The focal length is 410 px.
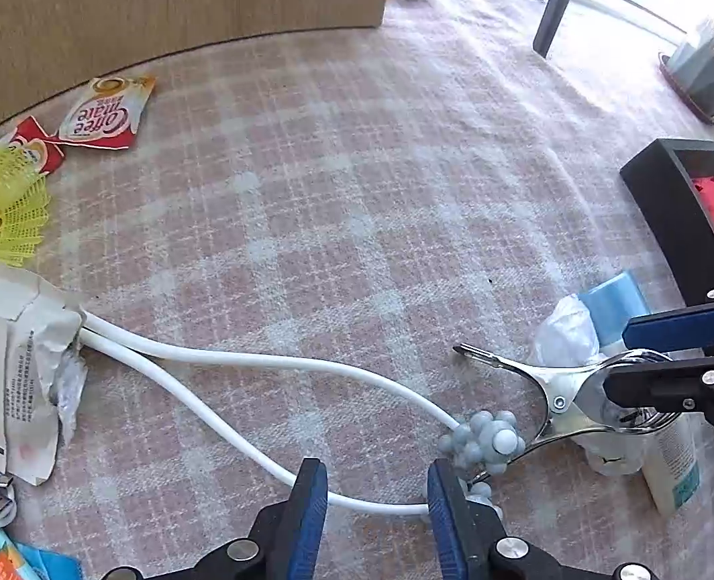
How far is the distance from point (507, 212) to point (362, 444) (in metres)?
0.155

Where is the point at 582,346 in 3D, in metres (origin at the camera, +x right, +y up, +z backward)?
(0.104, -0.023, -0.169)

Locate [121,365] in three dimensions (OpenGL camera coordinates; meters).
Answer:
(-0.112, -0.031, -0.170)

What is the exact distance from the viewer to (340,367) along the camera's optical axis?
0.595 ft

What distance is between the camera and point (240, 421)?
0.170 metres

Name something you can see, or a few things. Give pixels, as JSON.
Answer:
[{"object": "yellow shuttlecock", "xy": [3, 209]}, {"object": "torn paper packet", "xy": [5, 363]}]

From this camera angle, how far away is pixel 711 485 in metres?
0.184

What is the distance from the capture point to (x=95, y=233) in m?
0.192

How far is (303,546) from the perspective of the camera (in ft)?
0.258

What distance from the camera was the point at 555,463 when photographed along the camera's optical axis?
17.6cm

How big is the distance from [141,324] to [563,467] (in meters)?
0.221

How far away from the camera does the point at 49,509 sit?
0.139 metres

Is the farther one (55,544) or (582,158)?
(582,158)

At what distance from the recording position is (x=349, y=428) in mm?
175

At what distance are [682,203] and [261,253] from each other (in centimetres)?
27.5

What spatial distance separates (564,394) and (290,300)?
0.130 meters

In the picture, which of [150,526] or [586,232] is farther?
[586,232]
